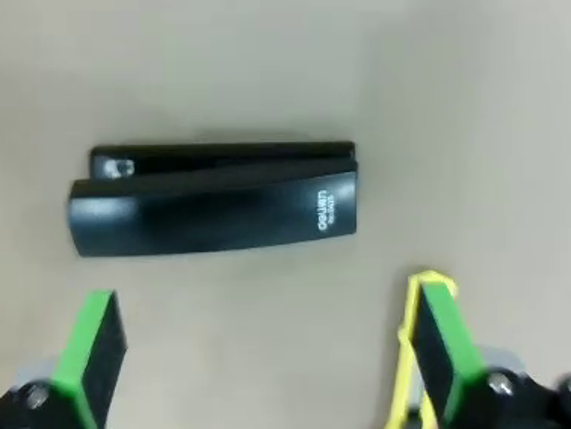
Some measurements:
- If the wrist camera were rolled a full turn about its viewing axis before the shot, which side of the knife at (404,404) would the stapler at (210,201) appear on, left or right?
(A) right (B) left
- (B) left
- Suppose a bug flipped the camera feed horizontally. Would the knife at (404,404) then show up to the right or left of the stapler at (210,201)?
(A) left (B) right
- (A) left
